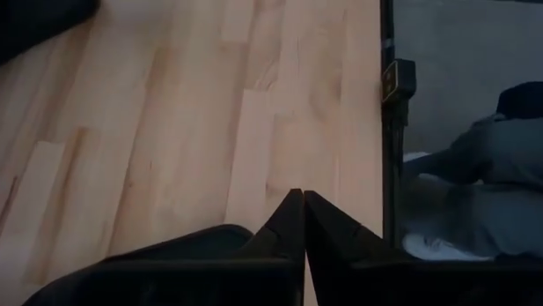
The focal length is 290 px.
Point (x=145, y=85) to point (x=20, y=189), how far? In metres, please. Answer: It comes to 0.210 m.
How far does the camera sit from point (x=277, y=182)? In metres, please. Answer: I'd estimate 0.373 m.
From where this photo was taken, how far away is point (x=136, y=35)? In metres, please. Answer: Approximately 0.445 m.
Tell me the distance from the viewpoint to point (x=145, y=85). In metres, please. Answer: Roughly 0.419 m from the viewpoint.
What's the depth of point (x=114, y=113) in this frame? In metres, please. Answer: Estimated at 0.406 m.
